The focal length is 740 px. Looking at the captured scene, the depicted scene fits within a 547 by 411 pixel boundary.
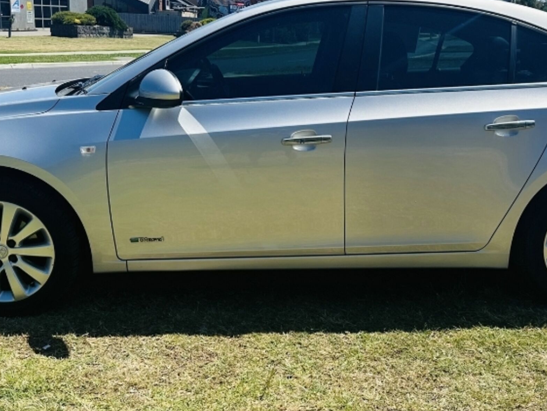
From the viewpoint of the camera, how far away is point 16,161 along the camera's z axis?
153 inches

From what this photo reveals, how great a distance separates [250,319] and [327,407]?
974 mm

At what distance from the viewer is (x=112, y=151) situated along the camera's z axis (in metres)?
3.85

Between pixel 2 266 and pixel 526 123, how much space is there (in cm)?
287

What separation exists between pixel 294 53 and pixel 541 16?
4.63 feet

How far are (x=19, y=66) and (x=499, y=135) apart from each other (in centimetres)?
2235

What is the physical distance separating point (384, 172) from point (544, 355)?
3.97 ft

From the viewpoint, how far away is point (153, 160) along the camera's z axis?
3843 millimetres

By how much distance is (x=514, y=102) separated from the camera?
12.7 ft

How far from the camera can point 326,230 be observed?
3.94m

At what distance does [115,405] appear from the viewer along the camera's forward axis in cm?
318

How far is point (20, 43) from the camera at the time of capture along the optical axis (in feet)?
124

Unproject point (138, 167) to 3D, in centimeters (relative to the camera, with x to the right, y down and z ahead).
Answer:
(-70, -20, 385)

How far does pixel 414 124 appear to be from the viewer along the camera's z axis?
3.81m

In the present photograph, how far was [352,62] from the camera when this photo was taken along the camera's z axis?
397 cm

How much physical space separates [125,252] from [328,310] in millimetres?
1162

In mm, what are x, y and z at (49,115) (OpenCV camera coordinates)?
(-1184, -474, 3946)

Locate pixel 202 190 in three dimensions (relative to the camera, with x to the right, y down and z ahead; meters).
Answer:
(-0.37, -0.08, 3.86)
